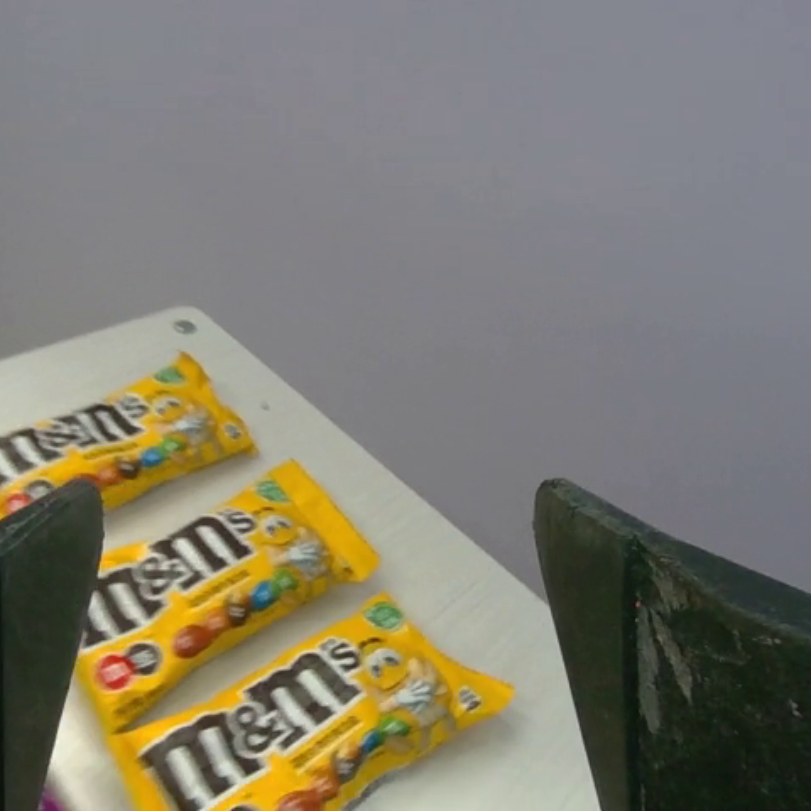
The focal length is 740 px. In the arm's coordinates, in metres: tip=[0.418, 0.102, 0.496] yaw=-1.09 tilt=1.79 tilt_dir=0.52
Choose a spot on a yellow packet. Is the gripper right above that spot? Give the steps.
Yellow packet: pixel (141, 438)
Going straight down, the gripper lands at: (242, 776)
Error right in the image ≈ -0.059 m
Error up in the image ≈ 0.145 m
Image right, in the arm's axes = (cos(yaw), sin(yaw)) = (cos(-1.09), sin(-1.09)) = (0.462, -0.887)
Image up, in the arm's axes = (-sin(yaw), cos(yaw)) = (0.887, 0.462)
Move = error right × image right + error up × image up = -0.059 × (0.462, -0.887) + 0.145 × (0.887, 0.462) = (0.101, 0.119) m
Goal = tip + move = (0.418, 0.102) + (0.101, 0.119) = (0.519, 0.221) m
Length of the move = √(0.101² + 0.119²) = 0.156 m
Lined up (within 0.02 m)? 0.156 ≥ 0.02, so no
